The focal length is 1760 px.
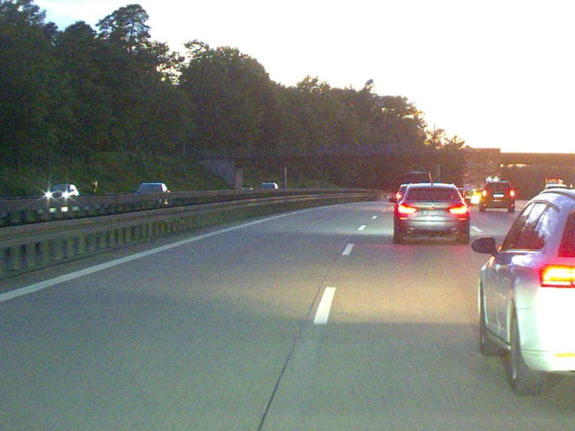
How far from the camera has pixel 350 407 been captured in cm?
1151

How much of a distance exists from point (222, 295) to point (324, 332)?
209 inches

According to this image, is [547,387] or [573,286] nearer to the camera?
[573,286]

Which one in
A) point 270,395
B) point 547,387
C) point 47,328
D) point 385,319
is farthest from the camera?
point 385,319

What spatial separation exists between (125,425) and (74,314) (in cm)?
838

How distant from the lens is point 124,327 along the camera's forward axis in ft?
57.5

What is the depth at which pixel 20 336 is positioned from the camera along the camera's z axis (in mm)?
16606

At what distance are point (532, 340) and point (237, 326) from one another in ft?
20.0

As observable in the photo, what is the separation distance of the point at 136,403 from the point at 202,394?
2.17 feet

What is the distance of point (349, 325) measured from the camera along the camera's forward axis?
17.9 meters

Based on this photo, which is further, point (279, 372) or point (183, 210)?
point (183, 210)

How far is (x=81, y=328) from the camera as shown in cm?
1762

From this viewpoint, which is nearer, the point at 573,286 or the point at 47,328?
the point at 573,286

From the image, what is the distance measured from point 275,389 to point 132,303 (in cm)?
855

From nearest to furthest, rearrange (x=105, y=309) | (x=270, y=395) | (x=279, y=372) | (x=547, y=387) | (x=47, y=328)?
(x=547, y=387)
(x=270, y=395)
(x=279, y=372)
(x=47, y=328)
(x=105, y=309)

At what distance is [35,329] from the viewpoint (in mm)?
17303

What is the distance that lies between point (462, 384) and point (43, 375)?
3.20 metres

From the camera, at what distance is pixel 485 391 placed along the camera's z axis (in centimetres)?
1252

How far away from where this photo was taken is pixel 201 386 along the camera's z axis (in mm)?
12672

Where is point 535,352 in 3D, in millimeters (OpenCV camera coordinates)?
(1671, 920, 11842)

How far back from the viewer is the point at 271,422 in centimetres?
1080

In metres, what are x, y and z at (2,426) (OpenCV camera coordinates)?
(-1.73, 1.27, 10.73)

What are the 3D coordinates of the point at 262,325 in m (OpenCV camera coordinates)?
(-0.26, 1.11, 17.81)
